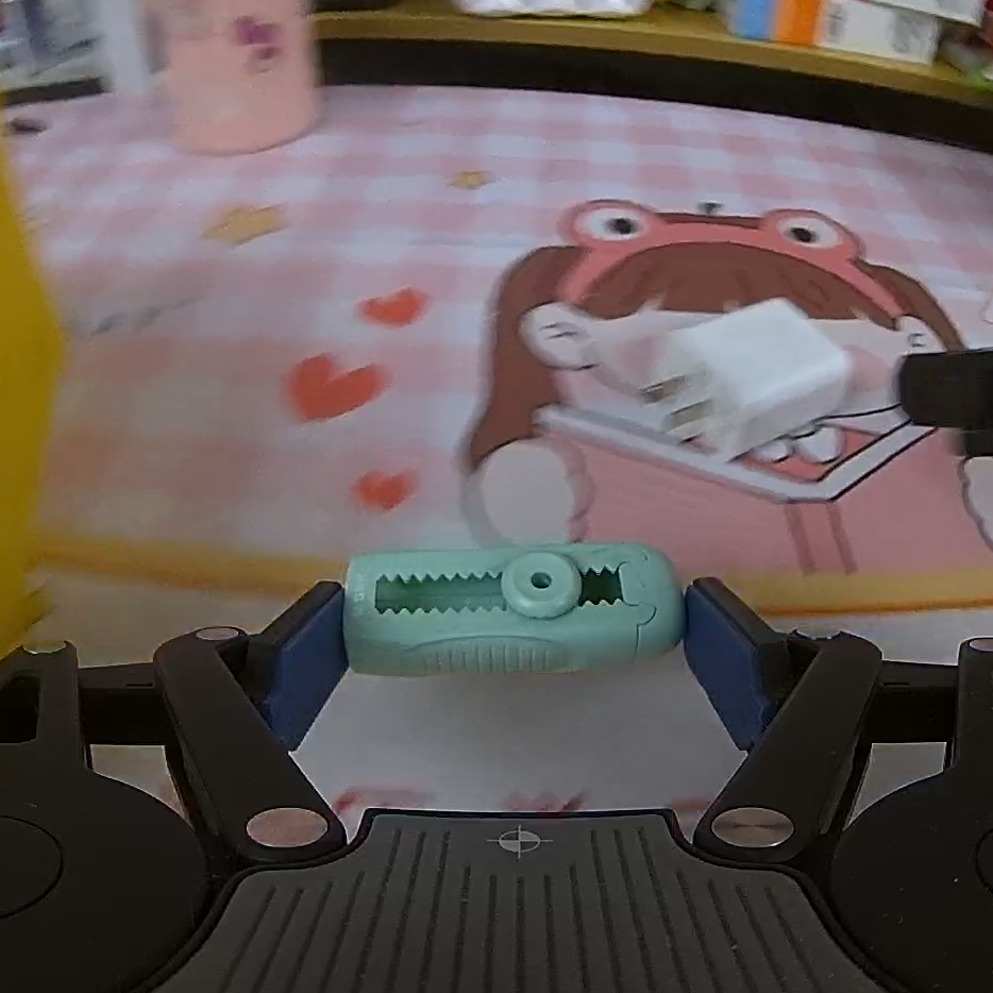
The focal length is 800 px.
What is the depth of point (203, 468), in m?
0.238
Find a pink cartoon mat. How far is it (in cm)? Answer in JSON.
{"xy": [414, 224], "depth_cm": 34.8}
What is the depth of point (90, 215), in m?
0.358
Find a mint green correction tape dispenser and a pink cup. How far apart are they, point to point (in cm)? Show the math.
Mint green correction tape dispenser: pixel (515, 612), depth ≈ 13.5 cm
Pink cup: pixel (228, 1), depth ≈ 34.6 cm
Gap across the image ≈ 28.1 cm
Depth gap = 34.6 − 13.5 = 21.1 cm
Straight-line distance = √(gap across the image² + depth gap²) = √(28.1² + 21.1²) = 35.1 cm
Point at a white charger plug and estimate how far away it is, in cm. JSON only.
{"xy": [749, 373], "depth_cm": 23.7}
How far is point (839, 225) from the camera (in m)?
0.368
